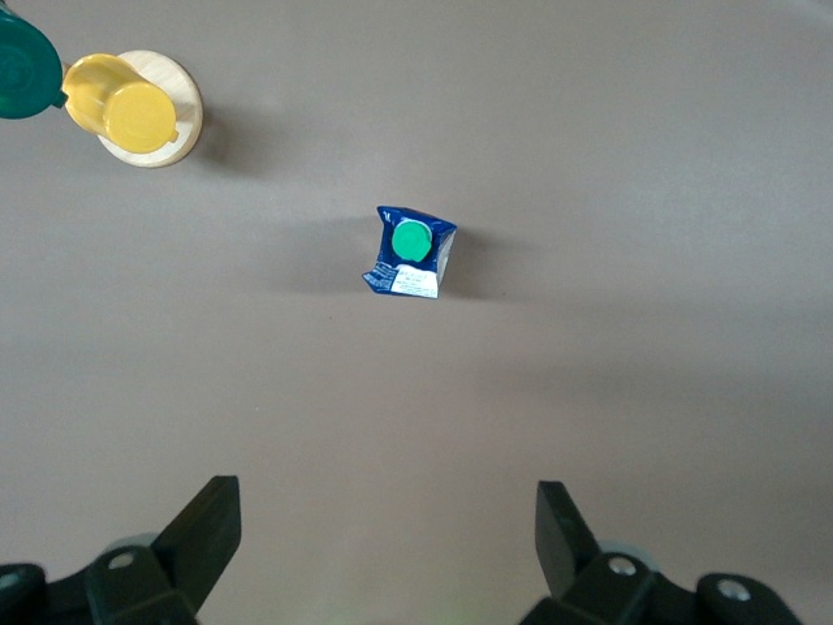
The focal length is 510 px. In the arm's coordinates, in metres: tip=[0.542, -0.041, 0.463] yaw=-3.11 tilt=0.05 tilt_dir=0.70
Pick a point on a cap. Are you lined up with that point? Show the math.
Cap: at (411, 235)
Spot straight below the gripper: (427, 323)
Error right in the picture ≈ -0.005 m
Error up in the picture ≈ 0.100 m
Picture right, in the arm's axes = (cos(yaw), sin(yaw)) = (cos(-3.11), sin(-3.11)) = (-1.000, -0.032)
Picture up, in the arm's axes = (-sin(yaw), cos(yaw)) = (0.032, -1.000)
Move = error right × picture right + error up × picture up = -0.005 × (-1.000, -0.032) + 0.100 × (0.032, -1.000) = (0.008, -0.100) m
Target = tip + move = (0.542, -0.041) + (0.008, -0.100) = (0.550, -0.141) m
Distance to move = √(0.008² + (-0.100)²) = 0.100 m
Lined up (within 0.02 m)? 0.100 ≥ 0.02, so no
